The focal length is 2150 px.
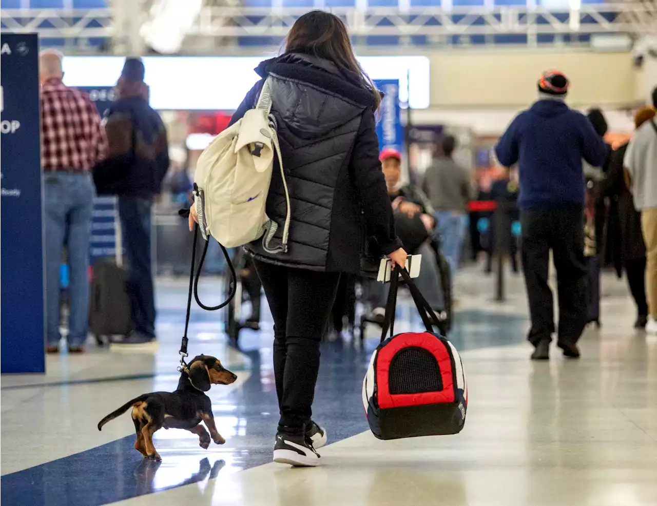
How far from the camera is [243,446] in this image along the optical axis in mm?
7840

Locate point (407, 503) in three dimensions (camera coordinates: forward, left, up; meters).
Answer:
(6.20, -0.23, -0.72)

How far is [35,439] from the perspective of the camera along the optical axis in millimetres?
8242

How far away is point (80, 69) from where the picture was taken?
17.9 meters

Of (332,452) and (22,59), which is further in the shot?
(22,59)

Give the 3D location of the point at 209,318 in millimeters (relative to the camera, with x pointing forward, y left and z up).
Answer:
(18094, 1000, -551)

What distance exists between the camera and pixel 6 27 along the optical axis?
128 feet

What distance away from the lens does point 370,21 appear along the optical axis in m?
39.1

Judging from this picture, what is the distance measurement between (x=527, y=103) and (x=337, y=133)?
2683 cm

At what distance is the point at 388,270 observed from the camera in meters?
7.09

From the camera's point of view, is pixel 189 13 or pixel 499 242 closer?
pixel 499 242

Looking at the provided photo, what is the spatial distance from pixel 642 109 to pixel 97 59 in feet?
16.5

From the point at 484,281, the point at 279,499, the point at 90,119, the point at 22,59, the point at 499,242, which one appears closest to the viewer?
the point at 279,499

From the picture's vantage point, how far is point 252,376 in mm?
11469

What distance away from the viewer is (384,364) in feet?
22.1

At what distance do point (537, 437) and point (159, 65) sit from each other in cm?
1068

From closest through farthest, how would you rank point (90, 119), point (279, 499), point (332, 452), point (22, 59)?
point (279, 499), point (332, 452), point (22, 59), point (90, 119)

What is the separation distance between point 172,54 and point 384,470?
11801 millimetres

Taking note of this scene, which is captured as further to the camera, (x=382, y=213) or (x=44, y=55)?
(x=44, y=55)

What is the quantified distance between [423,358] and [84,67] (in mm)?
11511

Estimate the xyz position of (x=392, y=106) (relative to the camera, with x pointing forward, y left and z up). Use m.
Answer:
(18.58, -0.55, 1.27)

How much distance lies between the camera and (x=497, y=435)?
825cm

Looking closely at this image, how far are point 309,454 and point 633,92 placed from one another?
25.9 metres
